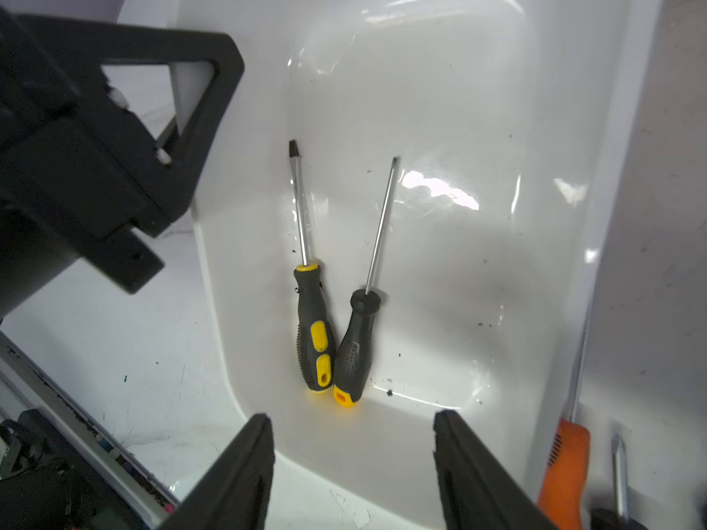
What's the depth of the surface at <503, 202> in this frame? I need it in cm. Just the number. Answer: 14.9
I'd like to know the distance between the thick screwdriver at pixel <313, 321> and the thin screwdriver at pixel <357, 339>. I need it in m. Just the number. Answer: 0.031
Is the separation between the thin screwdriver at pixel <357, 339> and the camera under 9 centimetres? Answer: No.
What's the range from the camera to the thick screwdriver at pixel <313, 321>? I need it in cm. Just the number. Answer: 19.3
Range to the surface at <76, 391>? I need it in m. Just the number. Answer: 0.313
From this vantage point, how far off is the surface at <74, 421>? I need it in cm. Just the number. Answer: 31.0
